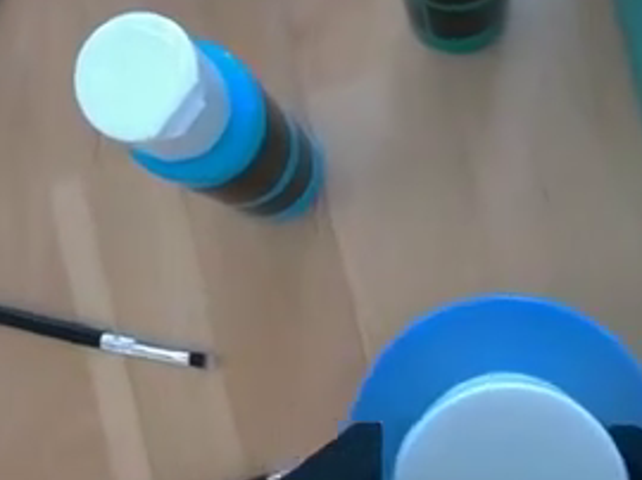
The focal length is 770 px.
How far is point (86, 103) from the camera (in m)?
0.157
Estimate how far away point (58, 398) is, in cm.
26.1
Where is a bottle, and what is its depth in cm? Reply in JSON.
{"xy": [172, 98], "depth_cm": 15.5}
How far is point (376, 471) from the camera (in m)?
0.096
